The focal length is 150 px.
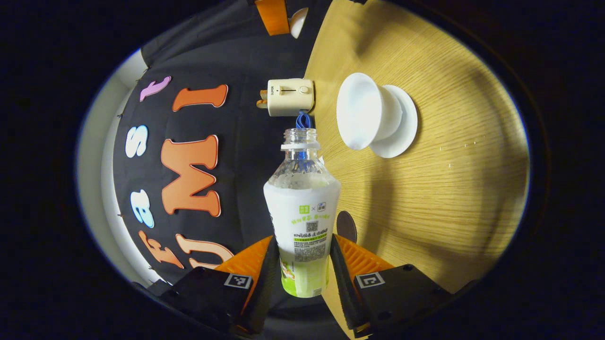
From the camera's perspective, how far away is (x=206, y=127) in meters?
0.526

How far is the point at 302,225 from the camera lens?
9.6 cm

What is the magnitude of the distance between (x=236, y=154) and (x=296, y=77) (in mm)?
457

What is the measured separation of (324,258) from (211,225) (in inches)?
23.50

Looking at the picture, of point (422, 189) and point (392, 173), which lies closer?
point (422, 189)

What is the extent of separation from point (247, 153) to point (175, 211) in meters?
0.459

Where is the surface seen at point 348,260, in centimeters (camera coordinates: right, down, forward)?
(3.4, 7.3, 9.0)

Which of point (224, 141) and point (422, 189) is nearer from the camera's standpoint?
point (422, 189)

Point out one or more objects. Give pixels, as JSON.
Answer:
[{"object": "table", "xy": [449, 198]}, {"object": "teacup", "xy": [364, 111]}, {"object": "water bottle", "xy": [302, 208]}]

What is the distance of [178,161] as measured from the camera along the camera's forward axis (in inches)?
19.27

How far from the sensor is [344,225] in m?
0.274

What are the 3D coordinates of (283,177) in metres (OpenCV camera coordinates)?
(-0.013, 0.003, 0.100)

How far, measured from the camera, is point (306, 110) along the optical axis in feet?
1.537

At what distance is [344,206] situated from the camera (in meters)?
0.282

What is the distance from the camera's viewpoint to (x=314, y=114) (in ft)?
1.520

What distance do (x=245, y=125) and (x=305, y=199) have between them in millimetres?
594

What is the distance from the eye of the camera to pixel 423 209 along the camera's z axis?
0.108 metres

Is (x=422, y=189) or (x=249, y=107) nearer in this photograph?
(x=422, y=189)
